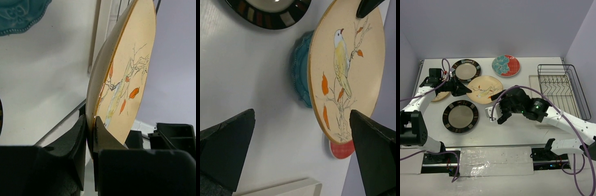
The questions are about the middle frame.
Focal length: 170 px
Prompt: Test item: indicate whether the painted bird at 341,59 is located left or right of the gripper. Reply in plain English.
Response: Going by the photo, right.

Prompt: How far am I from the scalloped teal plate at 302,77, measured at the fingertips? Reply in plain English.
Response: Roughly 28.6 cm.

Prompt: What's the camera depth reading for the painted bird at 341,59? Reply in plain English.
Response: That's 22.8 cm.

